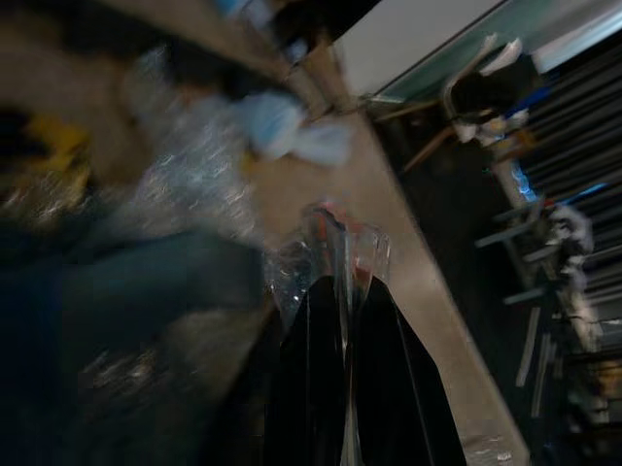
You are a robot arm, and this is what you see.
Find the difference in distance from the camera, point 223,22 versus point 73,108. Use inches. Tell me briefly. by 5.6 inches
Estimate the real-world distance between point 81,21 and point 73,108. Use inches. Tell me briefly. approx 1.9 inches
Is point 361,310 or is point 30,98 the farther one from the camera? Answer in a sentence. The farther one is point 30,98.
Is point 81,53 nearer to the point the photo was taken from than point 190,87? yes
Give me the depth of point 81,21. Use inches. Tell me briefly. Around 8.5 inches.
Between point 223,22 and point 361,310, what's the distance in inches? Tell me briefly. 13.5 inches
